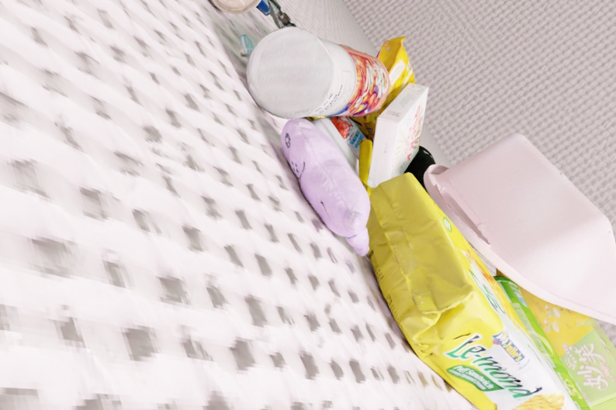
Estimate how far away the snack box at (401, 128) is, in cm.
80.5
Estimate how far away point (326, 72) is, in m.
0.616
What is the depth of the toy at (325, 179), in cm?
51.3
